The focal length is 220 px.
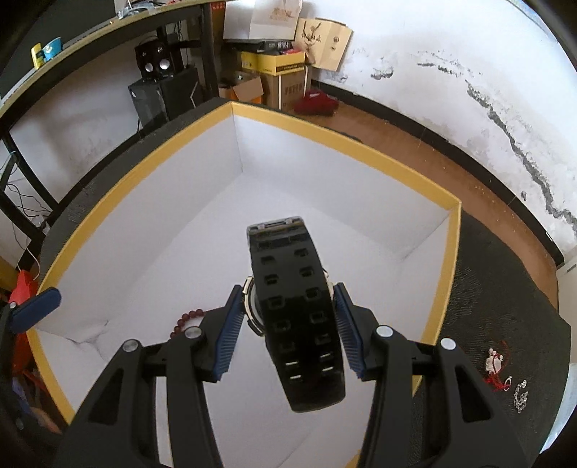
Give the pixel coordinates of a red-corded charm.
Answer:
(494, 364)

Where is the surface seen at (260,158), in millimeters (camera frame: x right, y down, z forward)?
(-34, -88, 242)

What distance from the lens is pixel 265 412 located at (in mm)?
147

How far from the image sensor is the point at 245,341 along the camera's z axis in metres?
0.181

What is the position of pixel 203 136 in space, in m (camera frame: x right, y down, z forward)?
(-0.086, -0.099, 0.192)

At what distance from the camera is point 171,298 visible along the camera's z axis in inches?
7.67

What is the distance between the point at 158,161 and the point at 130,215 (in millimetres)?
54

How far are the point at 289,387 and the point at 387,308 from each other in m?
0.143

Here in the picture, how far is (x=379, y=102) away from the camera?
3.823ft

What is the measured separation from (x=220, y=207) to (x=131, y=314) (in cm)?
16.4

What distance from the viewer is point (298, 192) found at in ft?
0.826

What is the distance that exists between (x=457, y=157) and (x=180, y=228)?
5.020 feet

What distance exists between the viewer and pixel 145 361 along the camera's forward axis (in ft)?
0.198

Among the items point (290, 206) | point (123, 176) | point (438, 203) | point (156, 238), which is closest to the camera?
point (438, 203)

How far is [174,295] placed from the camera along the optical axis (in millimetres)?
197

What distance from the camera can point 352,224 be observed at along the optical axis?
0.238 meters

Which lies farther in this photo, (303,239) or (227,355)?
(303,239)

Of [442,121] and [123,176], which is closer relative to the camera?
[123,176]

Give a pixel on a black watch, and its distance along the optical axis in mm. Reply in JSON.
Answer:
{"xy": [296, 310], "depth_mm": 97}
